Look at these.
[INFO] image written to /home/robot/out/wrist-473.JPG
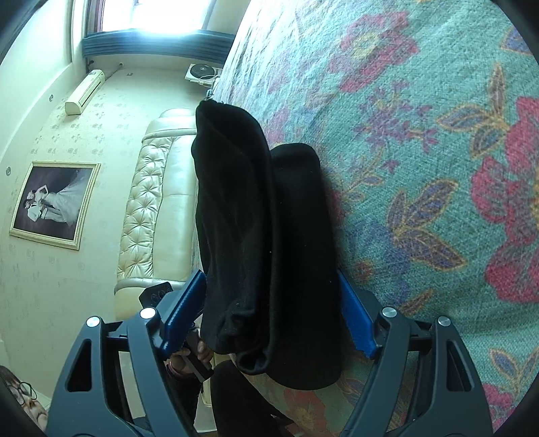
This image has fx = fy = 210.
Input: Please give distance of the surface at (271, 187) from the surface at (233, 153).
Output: 0.03 meters
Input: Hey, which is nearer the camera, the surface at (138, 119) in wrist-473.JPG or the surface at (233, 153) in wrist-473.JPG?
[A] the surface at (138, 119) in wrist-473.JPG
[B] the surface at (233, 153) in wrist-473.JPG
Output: B
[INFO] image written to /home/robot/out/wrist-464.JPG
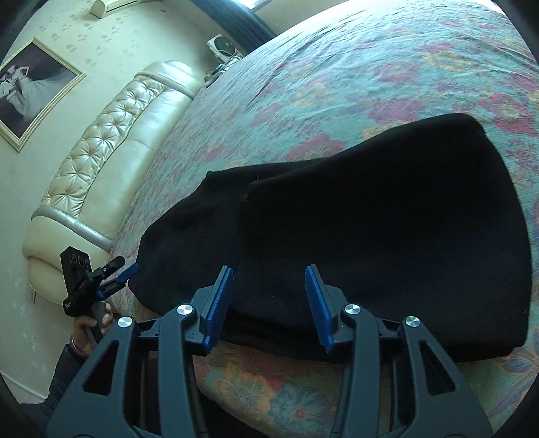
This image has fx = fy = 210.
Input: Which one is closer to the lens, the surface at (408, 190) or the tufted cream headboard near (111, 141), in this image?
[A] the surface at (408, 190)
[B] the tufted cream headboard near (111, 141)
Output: A
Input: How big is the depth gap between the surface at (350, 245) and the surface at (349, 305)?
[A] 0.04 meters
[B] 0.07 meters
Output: B
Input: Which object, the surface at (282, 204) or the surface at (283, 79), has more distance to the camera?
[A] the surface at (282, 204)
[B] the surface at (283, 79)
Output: B
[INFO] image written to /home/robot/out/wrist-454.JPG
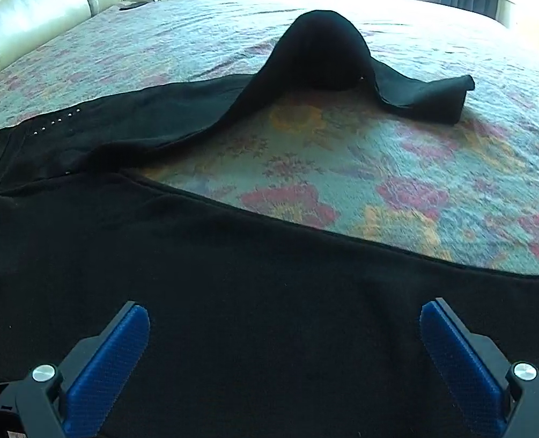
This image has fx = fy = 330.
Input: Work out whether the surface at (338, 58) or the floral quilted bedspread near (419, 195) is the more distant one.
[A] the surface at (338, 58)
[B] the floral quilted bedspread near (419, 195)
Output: A
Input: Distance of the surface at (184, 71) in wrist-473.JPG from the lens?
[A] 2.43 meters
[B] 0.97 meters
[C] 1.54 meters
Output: A
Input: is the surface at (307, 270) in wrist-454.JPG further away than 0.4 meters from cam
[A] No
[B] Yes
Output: A
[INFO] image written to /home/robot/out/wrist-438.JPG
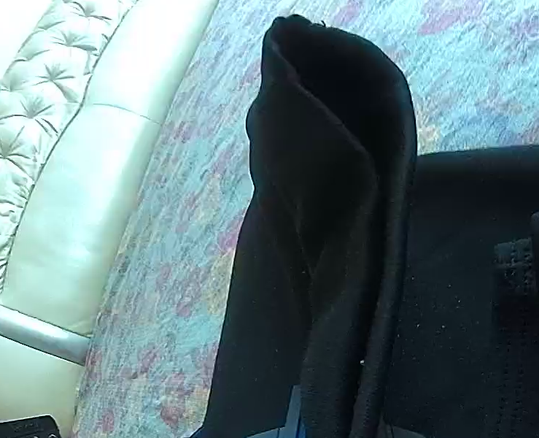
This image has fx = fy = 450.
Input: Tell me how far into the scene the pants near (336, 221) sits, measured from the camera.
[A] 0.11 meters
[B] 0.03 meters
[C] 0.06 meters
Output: A
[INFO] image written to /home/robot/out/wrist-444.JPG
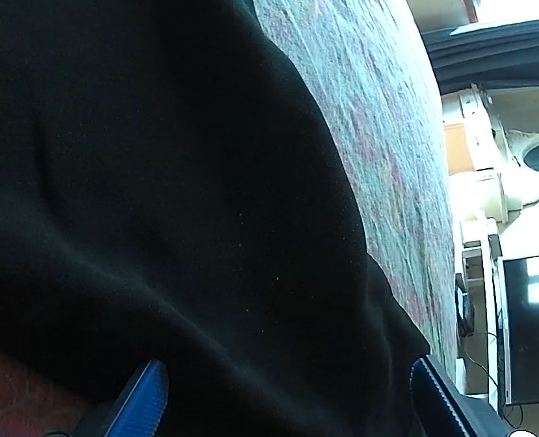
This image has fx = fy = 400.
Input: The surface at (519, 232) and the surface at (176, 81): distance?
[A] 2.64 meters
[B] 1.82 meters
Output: A
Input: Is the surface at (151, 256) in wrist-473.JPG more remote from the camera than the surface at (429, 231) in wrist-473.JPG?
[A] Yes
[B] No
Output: A
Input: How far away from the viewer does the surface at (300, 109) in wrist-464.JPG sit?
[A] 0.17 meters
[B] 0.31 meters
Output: B
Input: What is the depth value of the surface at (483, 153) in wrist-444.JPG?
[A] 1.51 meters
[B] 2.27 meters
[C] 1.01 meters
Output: B
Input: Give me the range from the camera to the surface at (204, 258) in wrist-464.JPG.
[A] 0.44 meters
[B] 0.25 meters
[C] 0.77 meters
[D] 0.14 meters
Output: B
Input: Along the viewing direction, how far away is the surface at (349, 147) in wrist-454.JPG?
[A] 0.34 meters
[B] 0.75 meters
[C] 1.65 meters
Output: A
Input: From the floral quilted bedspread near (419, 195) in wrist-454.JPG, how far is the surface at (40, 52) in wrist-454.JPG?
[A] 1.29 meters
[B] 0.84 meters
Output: A
